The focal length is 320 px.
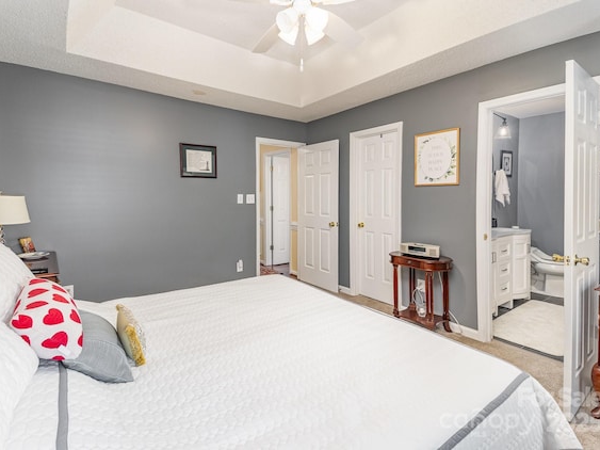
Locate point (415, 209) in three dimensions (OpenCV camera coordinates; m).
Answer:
(1.23, -0.17, 3.48)

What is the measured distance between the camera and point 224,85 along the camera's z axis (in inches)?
130

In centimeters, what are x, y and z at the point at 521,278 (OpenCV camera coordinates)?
(268, 65, 398)

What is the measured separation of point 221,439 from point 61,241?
2.97m

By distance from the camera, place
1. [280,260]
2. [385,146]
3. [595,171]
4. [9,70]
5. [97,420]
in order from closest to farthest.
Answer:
[97,420]
[595,171]
[9,70]
[385,146]
[280,260]

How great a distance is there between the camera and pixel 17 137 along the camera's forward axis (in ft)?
8.88

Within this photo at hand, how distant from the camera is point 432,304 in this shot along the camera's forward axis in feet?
10.3

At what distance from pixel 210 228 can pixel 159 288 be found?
2.97ft

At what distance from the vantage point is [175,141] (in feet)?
11.8

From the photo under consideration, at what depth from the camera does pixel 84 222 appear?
304 cm

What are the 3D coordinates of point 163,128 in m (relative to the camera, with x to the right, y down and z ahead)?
(-1.53, -1.08, 3.51)

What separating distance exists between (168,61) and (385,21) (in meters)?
2.03

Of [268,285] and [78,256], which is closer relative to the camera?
[268,285]

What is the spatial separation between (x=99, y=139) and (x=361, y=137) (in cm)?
294

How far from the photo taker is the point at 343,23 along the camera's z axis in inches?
83.8

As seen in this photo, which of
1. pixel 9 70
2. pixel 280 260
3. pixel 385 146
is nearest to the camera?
pixel 9 70

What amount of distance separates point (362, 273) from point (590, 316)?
2.26m

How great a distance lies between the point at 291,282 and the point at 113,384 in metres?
1.47

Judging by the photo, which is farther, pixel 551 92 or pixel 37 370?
pixel 551 92

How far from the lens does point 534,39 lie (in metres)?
2.41

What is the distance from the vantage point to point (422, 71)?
2967 millimetres

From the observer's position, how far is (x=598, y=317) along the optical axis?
208 cm

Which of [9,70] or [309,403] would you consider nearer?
[309,403]
